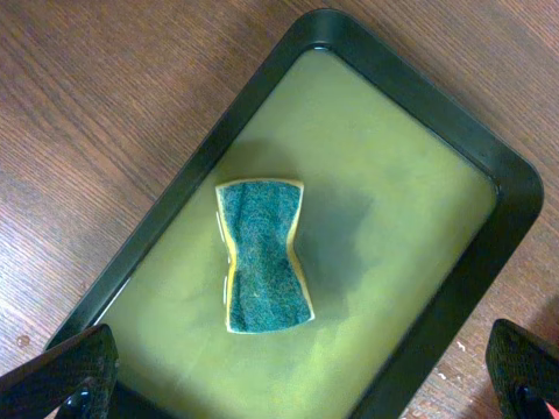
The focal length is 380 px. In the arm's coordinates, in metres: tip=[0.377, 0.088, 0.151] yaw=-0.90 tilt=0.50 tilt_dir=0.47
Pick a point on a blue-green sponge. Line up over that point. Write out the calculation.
Blue-green sponge: at (266, 295)
Spot straight below the gripper: (279, 273)
Offset right in the picture ≈ -0.009 m
Offset up in the picture ≈ -0.012 m
Picture right, in the arm's axes = (cos(yaw), sin(yaw)) = (cos(-0.90), sin(-0.90)) = (0.622, -0.783)
Picture up, in the arm's axes = (-sin(yaw), cos(yaw)) = (0.783, 0.622)
Move = offset right × picture right + offset up × picture up = -0.009 × (0.622, -0.783) + (-0.012) × (0.783, 0.622) = (-0.015, 0.000) m
Goal = tip + move = (0.377, 0.088) + (-0.015, 0.000) = (0.362, 0.088) m
Distance to move = √((-0.015)² + 0.000²) = 0.015 m
Lined up before the move (within 0.02 m)? 0.015 < 0.02, so yes
